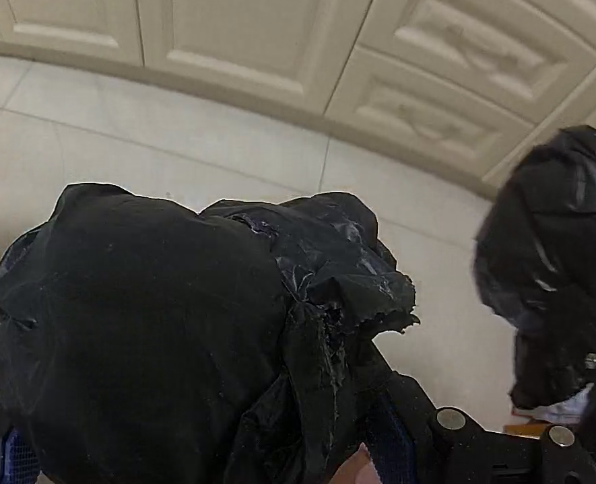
The estimated depth of the spot at (113,108) from the camera is 0.851 metres.
Looking through the camera, the spot at (13,53) is about 0.817 metres away.
Along the camera's viewing axis, the spot at (226,461) is 0.066 metres out.
Between the spot at (392,470) and the spot at (38,221), the object deeper in the scene is the spot at (38,221).
